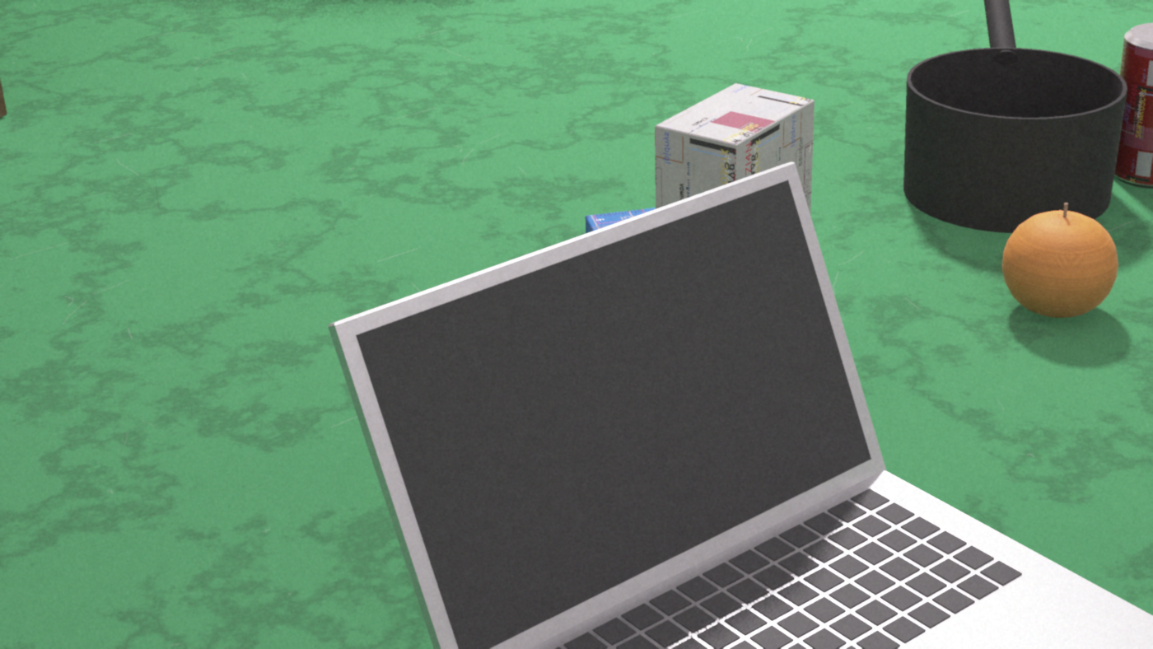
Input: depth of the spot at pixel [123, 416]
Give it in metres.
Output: Approximately 1.14 m
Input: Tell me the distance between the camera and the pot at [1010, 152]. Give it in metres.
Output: Approximately 1.32 m
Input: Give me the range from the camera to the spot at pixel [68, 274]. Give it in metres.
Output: Approximately 1.33 m
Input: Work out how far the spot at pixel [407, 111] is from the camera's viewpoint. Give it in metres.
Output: Approximately 1.63 m
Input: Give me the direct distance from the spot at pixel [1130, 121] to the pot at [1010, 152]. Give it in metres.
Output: Approximately 0.15 m
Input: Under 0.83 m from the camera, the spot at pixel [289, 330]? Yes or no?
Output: No
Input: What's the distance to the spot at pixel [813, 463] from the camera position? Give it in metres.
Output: Approximately 1.00 m
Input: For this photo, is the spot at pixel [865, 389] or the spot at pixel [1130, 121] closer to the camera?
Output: The spot at pixel [865, 389]
